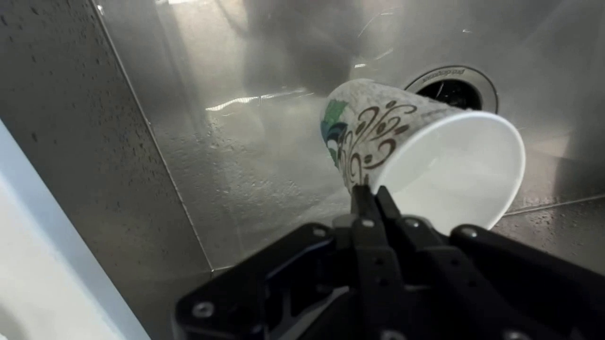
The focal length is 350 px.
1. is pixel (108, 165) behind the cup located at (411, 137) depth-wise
Yes
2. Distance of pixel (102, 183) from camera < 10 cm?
No
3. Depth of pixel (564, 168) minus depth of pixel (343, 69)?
Estimated 8.9 cm.
